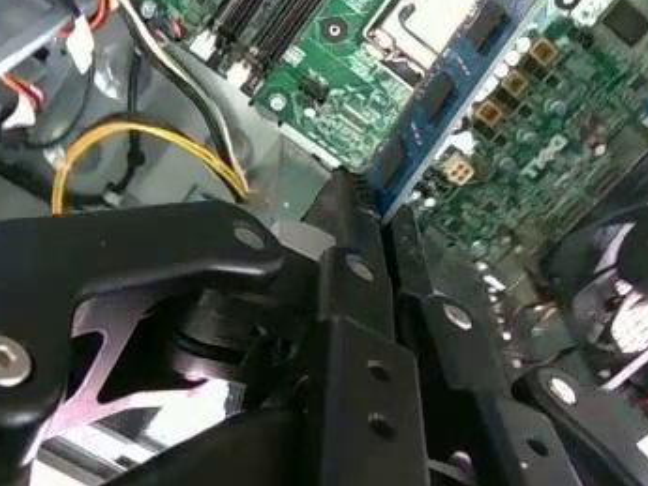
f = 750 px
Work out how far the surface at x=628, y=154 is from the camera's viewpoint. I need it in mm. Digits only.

373

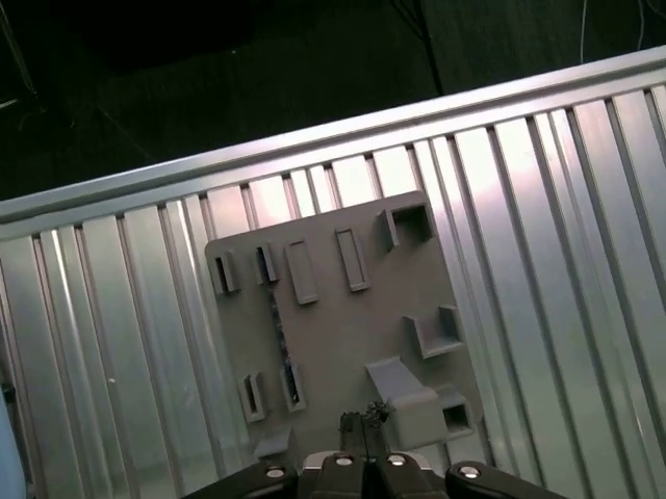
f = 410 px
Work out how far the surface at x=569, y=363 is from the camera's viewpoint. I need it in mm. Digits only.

376

